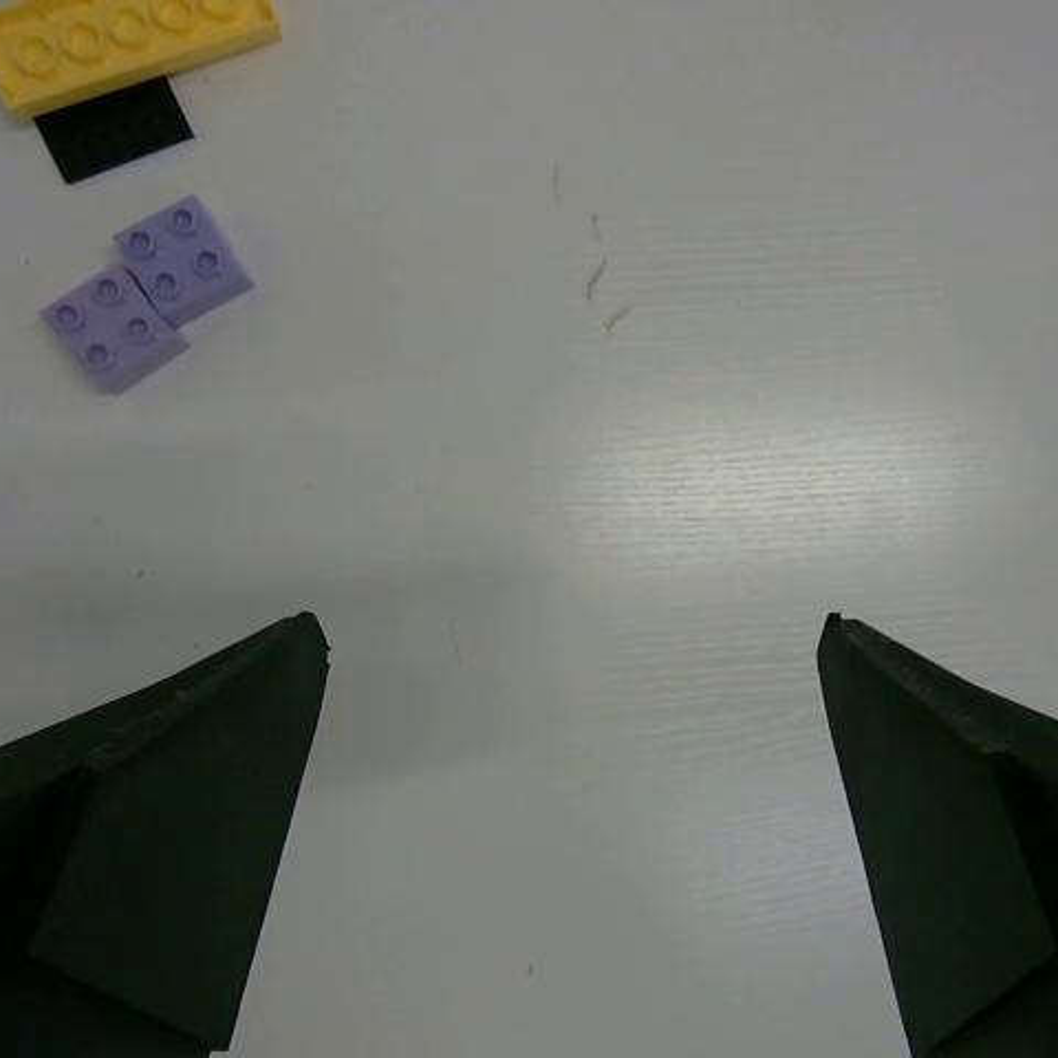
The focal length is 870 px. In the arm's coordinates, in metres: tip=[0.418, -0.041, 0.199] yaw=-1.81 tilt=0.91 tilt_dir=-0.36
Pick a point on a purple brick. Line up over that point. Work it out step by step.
Purple brick: at (181, 258)
Where the gripper would land: (512, 594)
Error right in the image: about -0.114 m
Error up in the image: about 0.117 m
Image right, in the arm's axes = (cos(yaw), sin(yaw)) = (cos(-1.81), sin(-1.81)) = (-0.237, -0.972)
Image up, in the arm's axes = (-sin(yaw), cos(yaw)) = (0.972, -0.237)
Move = error right * image right + error up * image up = -0.114 * (-0.237, -0.972) + 0.117 * (0.972, -0.237) = (0.141, 0.083) m
Goal = tip + move = (0.418, -0.041) + (0.141, 0.083) = (0.559, 0.042) m
Length of the move = sqrt(0.141^2 + 0.083^2) = 0.164 m
Lined up to begin with (within 0.02 m)? 0.164 >= 0.02, so no
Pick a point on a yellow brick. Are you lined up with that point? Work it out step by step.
Yellow brick: at (54, 54)
Where the gripper would land: (512, 594)
Error right in the image: about -0.154 m
Error up in the image: about 0.186 m
Image right, in the arm's axes = (cos(yaw), sin(yaw)) = (cos(-1.81), sin(-1.81)) = (-0.237, -0.972)
Image up, in the arm's axes = (-sin(yaw), cos(yaw)) = (0.972, -0.237)
Move = error right * image right + error up * image up = -0.154 * (-0.237, -0.972) + 0.186 * (0.972, -0.237) = (0.217, 0.106) m
Goal = tip + move = (0.418, -0.041) + (0.217, 0.106) = (0.635, 0.065) m
Length of the move = sqrt(0.217^2 + 0.106^2) = 0.242 m
Lined up (within 0.02 m)? 0.242 >= 0.02, so no
